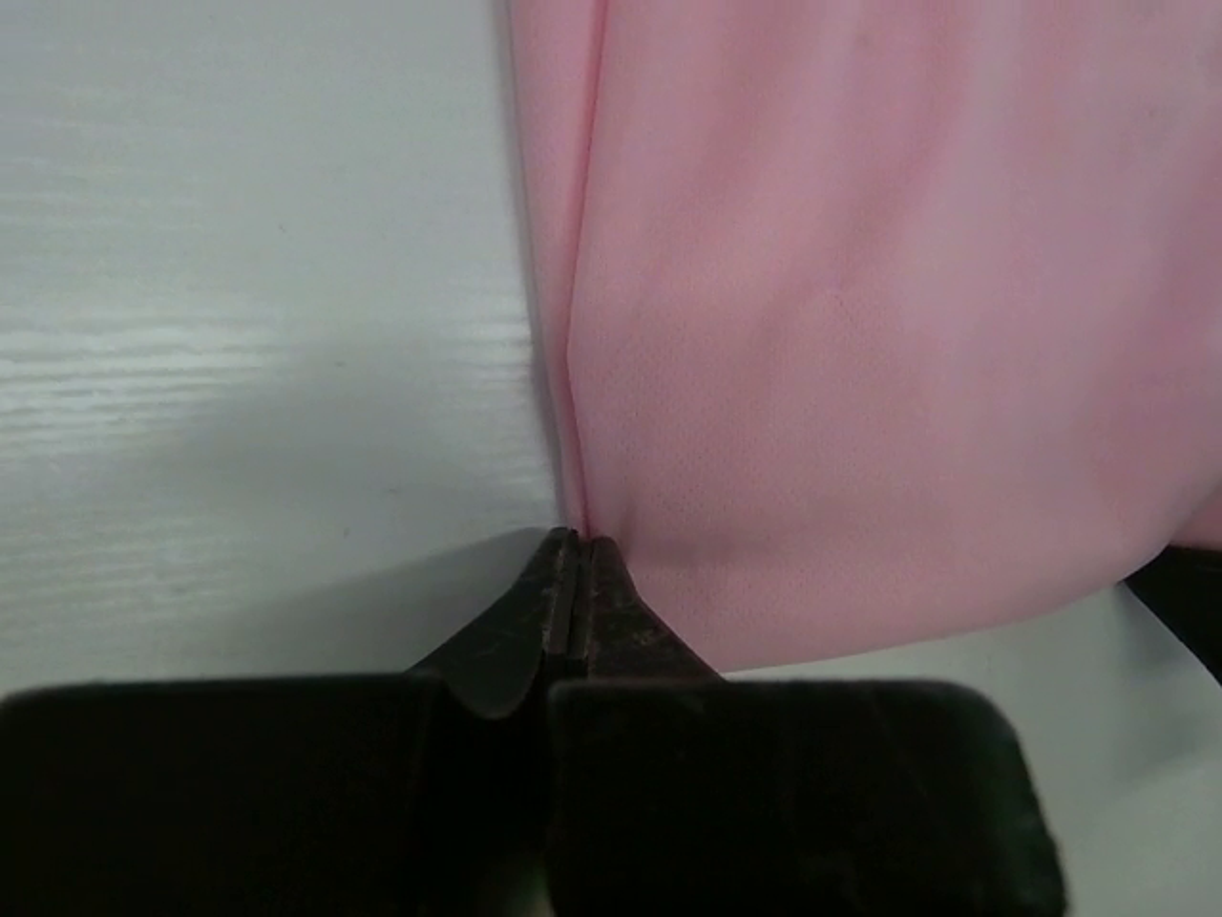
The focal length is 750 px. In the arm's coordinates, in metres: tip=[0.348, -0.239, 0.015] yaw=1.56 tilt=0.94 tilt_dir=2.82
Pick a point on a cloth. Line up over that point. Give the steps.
Cloth: pixel (881, 266)
Where the gripper would land: (585, 550)
Error right in the picture: about 0.059 m
Error up in the picture: about 0.058 m
Picture right, in the arm's axes = (cos(yaw), sin(yaw)) = (cos(1.56), sin(1.56)) = (0.011, 1.000)
Picture up, in the arm's axes = (-sin(yaw), cos(yaw)) = (-1.000, 0.011)
Move = error right * picture right + error up * picture up = 0.059 * (0.011, 1.000) + 0.058 * (-1.000, 0.011) = (-0.057, 0.060) m
New position = tip + move = (0.348, -0.239) + (-0.057, 0.060) = (0.291, -0.179) m
Length of the move = sqrt((-0.057)^2 + 0.060^2) = 0.083 m
Lined up before moving (within 0.02 m)? 0.083 >= 0.02, so no
